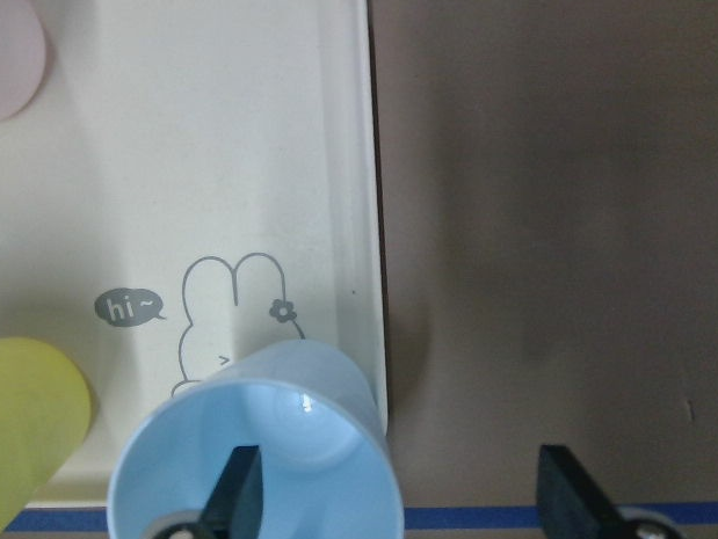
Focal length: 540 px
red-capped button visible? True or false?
false
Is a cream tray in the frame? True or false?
true
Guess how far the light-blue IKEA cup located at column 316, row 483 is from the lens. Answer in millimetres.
204 mm
